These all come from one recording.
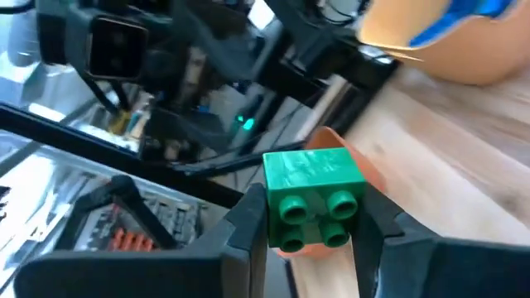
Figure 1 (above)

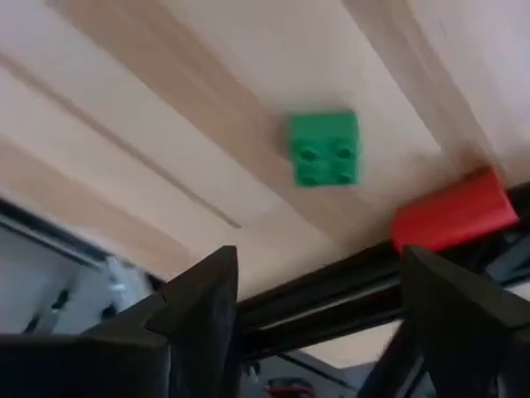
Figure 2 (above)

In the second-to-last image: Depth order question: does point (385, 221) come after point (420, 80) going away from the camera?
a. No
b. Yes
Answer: a
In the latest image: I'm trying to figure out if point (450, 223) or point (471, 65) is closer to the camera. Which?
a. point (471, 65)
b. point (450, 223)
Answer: a
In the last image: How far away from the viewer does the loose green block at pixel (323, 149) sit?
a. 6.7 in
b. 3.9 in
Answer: a
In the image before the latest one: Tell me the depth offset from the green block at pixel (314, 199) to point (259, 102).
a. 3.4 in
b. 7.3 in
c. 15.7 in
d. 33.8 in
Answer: d
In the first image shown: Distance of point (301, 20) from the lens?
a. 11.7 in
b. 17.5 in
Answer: b
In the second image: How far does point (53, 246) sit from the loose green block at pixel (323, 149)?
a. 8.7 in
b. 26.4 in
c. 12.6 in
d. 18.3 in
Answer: a
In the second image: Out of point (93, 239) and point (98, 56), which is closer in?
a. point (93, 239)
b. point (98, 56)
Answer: b
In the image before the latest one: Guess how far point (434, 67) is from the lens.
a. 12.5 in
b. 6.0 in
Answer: a
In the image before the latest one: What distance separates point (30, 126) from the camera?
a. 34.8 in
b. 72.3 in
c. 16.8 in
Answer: c
